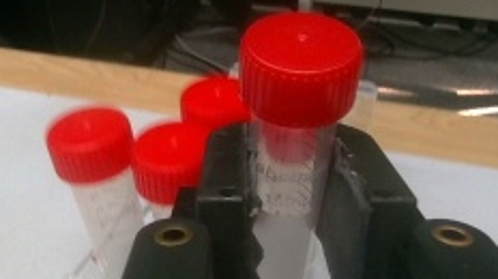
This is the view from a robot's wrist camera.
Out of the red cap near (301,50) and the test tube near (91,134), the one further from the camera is the test tube.
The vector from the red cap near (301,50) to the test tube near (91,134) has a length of 7 cm.
